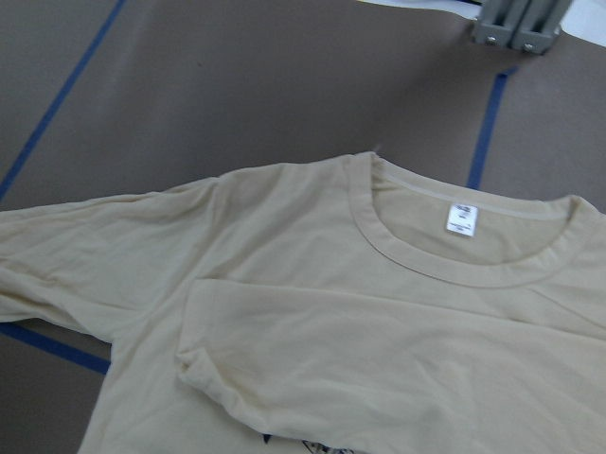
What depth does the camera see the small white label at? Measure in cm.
35.0 cm.
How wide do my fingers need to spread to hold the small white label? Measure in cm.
2.1 cm.
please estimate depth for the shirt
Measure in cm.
33.7 cm.
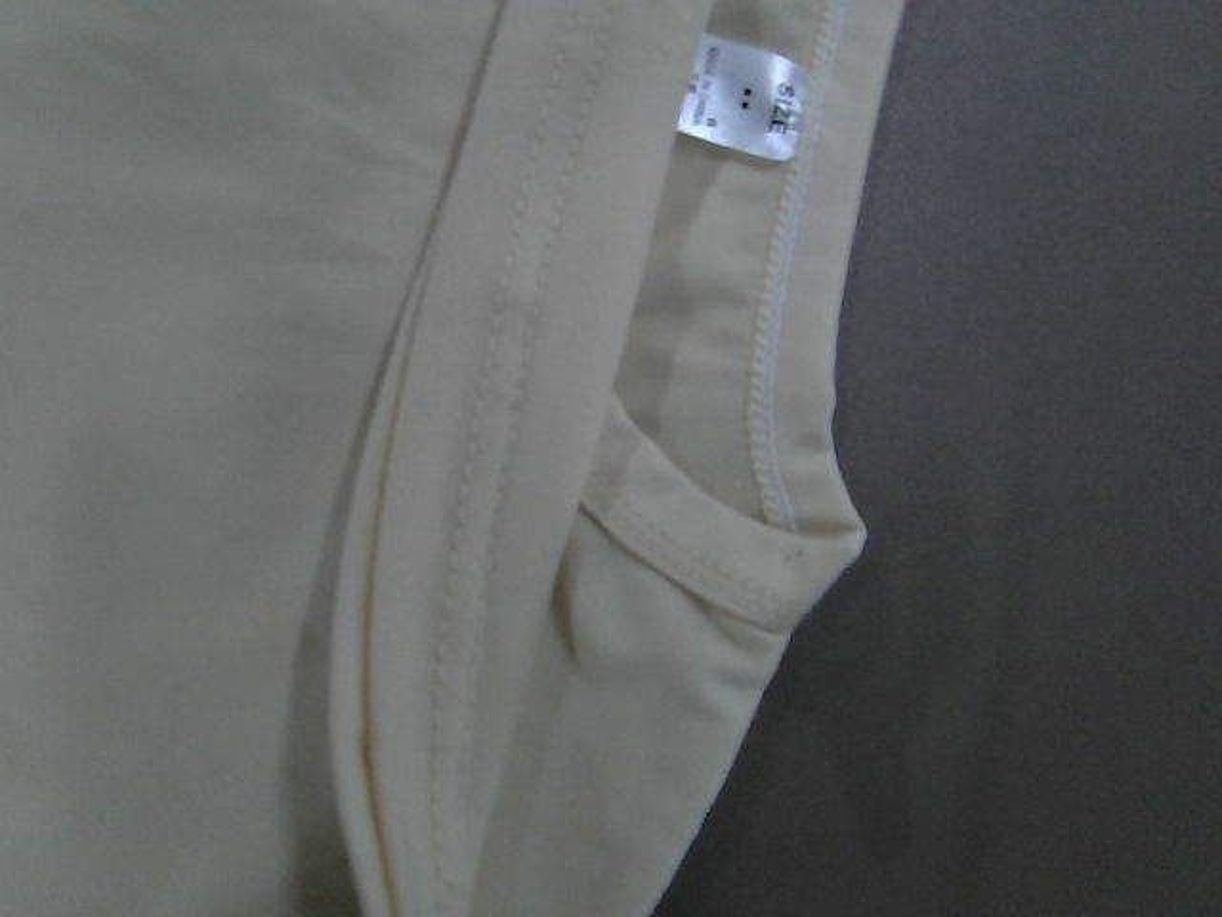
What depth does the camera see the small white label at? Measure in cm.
17.0 cm.
